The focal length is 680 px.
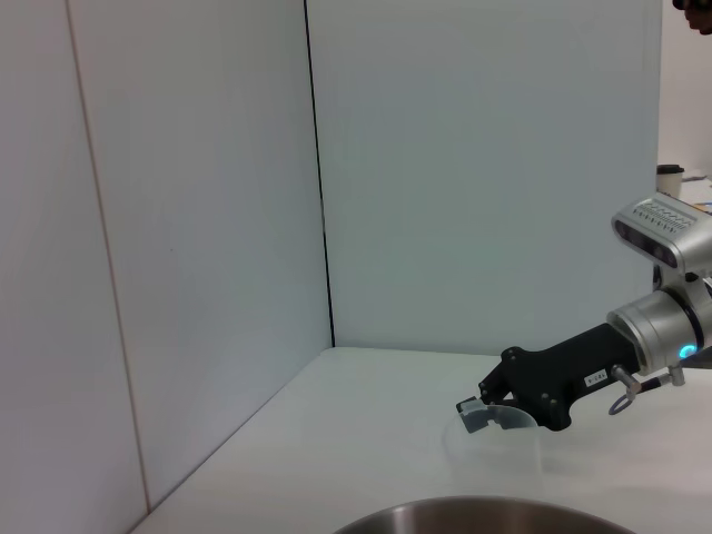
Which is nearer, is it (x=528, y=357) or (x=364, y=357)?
(x=528, y=357)

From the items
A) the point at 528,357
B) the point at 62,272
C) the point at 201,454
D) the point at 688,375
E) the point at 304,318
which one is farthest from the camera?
the point at 304,318

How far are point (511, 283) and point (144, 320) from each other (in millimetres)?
461

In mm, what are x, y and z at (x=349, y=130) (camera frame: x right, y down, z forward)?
(2, -175, 851)

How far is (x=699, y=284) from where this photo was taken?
500 millimetres

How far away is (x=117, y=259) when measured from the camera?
0.517m

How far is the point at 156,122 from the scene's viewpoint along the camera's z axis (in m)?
0.558

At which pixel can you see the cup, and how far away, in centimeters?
(495, 439), 64.5 centimeters

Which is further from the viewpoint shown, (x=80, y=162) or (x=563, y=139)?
(x=563, y=139)

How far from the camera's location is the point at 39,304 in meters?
0.448

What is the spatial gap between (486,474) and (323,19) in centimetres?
55.7

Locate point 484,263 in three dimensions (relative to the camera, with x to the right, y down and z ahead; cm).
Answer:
(16.8, -0.8, 83.6)

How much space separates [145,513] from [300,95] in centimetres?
50.0

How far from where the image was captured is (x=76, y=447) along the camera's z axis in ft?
1.590

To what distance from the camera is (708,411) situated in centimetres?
66.6

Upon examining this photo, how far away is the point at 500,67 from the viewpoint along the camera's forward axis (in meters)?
0.771

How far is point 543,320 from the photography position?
0.831m

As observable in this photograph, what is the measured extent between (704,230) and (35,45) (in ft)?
1.538
